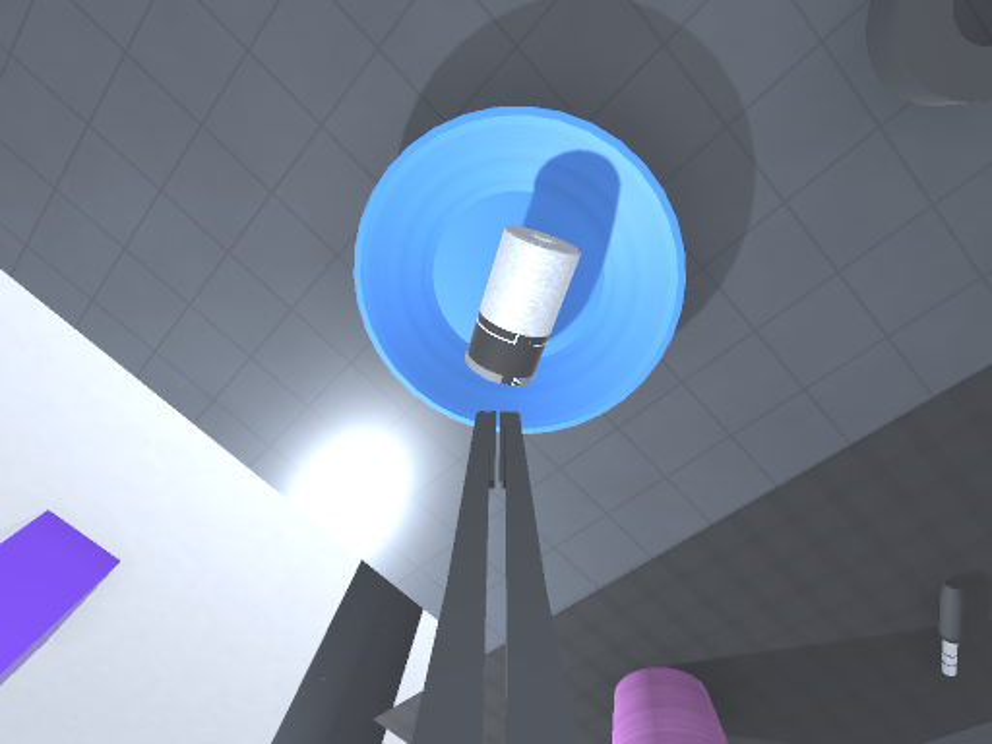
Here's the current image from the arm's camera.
the battery approach depth from the jaw tips - 0.063 m
the plate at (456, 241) approach depth from the jaw tips - 0.104 m
the plug approach depth from the jaw tips - 0.018 m
the spot at (66, 237) approach depth from the jaw tips - 0.130 m
the spot at (896, 630) approach depth from the jaw tips - 0.024 m
